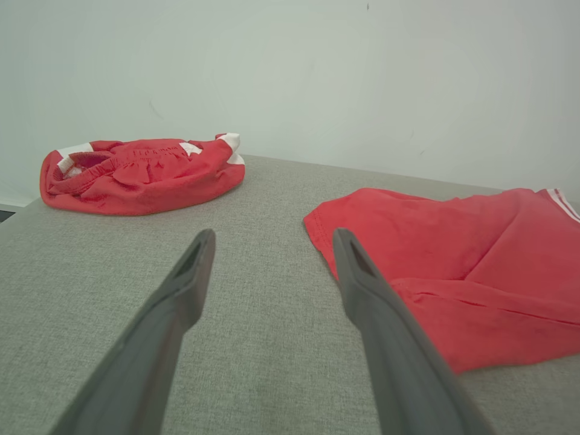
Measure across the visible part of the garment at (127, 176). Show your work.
Actual size ~ 24.6 cm
Edges: (40, 182), (244, 170)
Apparent size = sqrt((244 - 40)**2 + (182 - 170)**2) = 204 px
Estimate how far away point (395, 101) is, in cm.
58.4
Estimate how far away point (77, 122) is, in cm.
64.2
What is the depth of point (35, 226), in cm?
28.9
